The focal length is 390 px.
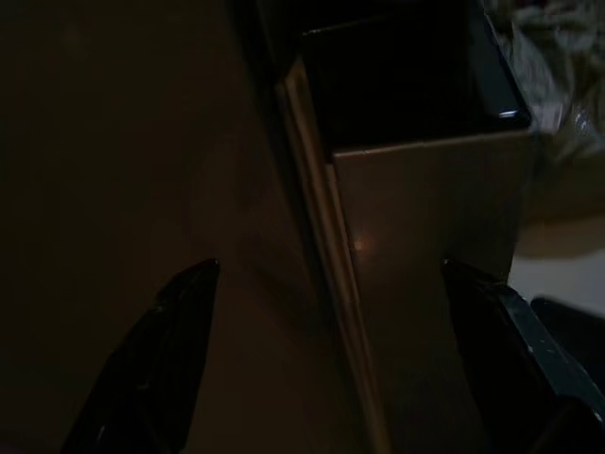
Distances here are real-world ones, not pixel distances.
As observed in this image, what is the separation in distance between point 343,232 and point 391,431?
0.372 feet

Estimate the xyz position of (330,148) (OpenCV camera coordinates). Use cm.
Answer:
(0.6, -1.9, 9.4)

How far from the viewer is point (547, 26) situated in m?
0.96

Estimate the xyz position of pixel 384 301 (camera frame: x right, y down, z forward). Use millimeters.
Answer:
(26, 24, 123)

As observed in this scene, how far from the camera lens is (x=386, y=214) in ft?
0.34

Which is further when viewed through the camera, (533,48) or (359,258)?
(533,48)

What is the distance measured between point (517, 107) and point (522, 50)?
3.651 feet

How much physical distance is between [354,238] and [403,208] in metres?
0.02

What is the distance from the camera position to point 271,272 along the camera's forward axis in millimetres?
132

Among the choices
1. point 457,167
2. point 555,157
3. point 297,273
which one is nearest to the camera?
point 457,167

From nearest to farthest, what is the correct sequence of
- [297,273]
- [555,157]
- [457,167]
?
[457,167] → [297,273] → [555,157]

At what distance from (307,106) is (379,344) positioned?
8.8 cm

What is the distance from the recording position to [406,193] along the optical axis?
98 millimetres

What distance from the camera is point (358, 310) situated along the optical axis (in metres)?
0.13

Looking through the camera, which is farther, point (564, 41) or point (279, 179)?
point (564, 41)

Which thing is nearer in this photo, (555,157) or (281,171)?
(281,171)

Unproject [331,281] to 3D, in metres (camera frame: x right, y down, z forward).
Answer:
(0.009, 0.018, 0.123)

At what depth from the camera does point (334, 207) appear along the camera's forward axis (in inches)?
4.14

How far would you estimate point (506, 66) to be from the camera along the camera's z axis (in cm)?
9.7

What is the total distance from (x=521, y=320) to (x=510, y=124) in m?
0.04

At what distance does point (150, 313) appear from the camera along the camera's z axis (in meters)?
0.08

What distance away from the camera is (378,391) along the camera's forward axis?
0.507 feet

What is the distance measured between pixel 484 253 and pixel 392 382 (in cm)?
7.3
